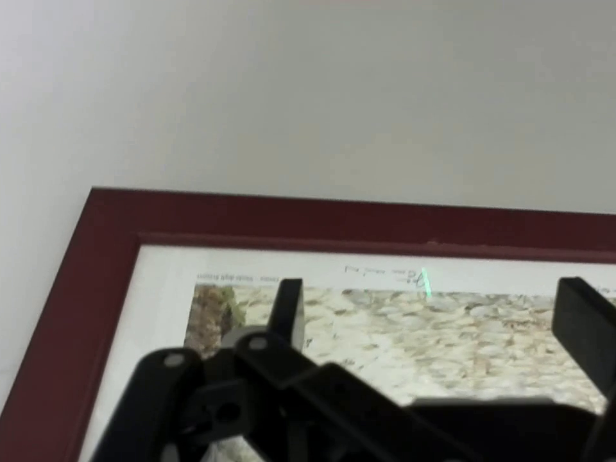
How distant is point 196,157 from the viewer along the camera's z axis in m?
0.361

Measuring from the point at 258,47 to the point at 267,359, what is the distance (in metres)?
0.372

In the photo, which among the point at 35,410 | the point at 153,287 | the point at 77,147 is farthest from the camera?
the point at 77,147

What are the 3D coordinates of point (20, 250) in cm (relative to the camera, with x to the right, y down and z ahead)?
(-18.3, 1.3, 31.6)

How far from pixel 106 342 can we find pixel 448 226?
228 mm

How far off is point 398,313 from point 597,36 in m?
0.349

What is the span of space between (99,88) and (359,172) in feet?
0.726

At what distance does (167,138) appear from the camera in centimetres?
37.0

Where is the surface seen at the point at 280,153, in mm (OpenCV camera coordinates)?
(-21, -60, 366)

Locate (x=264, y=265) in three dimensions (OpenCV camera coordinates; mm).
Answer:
(-28, 22, 309)

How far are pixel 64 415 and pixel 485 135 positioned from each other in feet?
1.142

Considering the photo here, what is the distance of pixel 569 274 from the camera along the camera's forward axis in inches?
12.24

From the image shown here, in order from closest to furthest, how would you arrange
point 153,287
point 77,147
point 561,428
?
point 561,428, point 153,287, point 77,147

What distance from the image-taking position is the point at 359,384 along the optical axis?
93 millimetres

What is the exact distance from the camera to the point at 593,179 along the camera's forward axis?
0.361 meters

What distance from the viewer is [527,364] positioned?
0.906ft

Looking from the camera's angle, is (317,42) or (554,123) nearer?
(554,123)

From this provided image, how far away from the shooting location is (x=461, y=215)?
331 mm

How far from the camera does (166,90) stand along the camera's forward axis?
396 millimetres

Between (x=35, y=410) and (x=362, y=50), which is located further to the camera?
(x=362, y=50)

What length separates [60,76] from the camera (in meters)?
0.399

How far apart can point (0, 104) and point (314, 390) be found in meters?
0.395

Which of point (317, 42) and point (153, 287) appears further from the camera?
point (317, 42)
